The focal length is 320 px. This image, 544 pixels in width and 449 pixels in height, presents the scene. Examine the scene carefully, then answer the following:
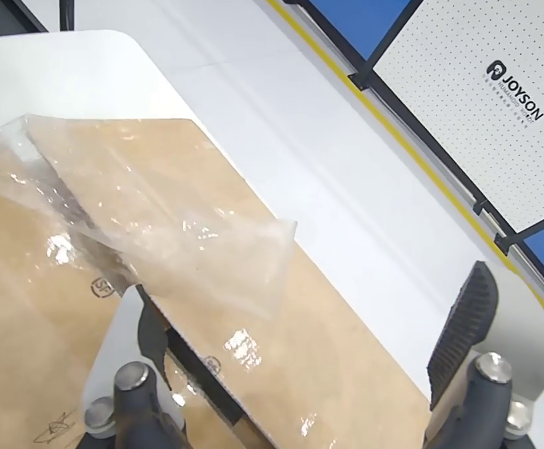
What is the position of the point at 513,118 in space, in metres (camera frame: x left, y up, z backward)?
(-1.389, 0.620, -1.711)

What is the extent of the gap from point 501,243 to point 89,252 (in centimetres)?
244.5

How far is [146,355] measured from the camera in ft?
0.311

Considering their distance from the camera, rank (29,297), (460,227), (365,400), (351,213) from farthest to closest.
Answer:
(460,227) > (351,213) > (365,400) > (29,297)

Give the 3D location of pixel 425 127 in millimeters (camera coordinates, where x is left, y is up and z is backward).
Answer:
(-1009, 636, -2072)

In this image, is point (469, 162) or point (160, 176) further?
point (469, 162)

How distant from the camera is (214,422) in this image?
14.7 cm

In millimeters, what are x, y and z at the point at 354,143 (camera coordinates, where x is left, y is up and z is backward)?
(-448, 437, -1796)

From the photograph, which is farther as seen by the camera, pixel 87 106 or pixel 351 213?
pixel 351 213

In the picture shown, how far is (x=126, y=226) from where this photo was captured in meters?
0.178

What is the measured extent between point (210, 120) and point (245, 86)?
35.4 cm

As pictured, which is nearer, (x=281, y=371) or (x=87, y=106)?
(x=281, y=371)

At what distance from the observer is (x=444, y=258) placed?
1625 mm

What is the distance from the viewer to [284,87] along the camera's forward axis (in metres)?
1.777

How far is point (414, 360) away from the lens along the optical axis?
1.193 m

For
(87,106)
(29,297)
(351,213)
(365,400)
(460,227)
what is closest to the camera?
(29,297)

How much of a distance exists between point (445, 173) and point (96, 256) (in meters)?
2.340

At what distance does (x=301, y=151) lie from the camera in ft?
5.122

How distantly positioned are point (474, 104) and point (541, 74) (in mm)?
364

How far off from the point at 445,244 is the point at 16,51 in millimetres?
1823

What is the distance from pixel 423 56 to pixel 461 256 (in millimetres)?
1234

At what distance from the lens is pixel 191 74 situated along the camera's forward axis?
152.0 cm

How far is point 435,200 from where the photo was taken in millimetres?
1887
